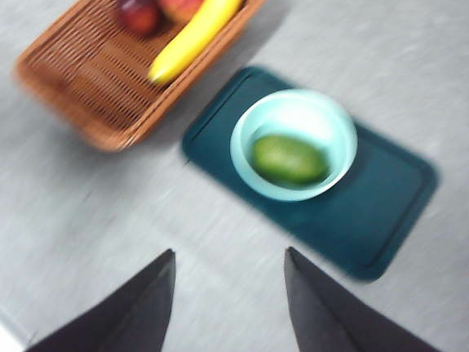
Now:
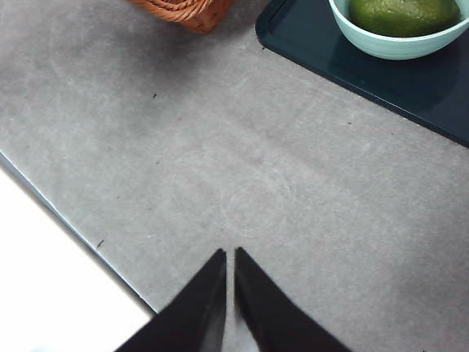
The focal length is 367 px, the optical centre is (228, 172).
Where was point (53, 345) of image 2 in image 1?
out of view
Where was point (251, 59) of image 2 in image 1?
[175, 173]
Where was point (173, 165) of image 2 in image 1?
[102, 267]
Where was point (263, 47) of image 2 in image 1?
[186, 163]
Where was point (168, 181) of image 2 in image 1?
[97, 282]
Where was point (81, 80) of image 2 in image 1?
[15, 174]
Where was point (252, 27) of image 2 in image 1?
[177, 143]
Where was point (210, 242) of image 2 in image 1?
hidden
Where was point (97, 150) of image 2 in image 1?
[30, 247]
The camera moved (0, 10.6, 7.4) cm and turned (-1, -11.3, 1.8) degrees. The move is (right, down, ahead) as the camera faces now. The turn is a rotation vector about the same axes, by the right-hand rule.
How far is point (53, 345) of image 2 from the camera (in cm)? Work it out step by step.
Match in image 1: out of view, so can't triangulate
Depth: about 32.2 cm
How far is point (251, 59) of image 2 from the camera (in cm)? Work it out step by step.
Match in image 1: (175, 173)
Lens distortion: small
With the camera's turn undone = (175, 173) rotated by (1, 11.3, -1.8) degrees = (248, 167)
Disparity in y = 167 - 59 = 108 px
Pixels from centre = 167 - 172 = -5 px
Depth = (focal length * move down - pixels from centre * move ahead) / disparity = (367 * 10.6 - (-5) * 7.4) / 108 = (3890.2 - (-37)) / 108 = 3927.2 / 108 = 36.4 cm
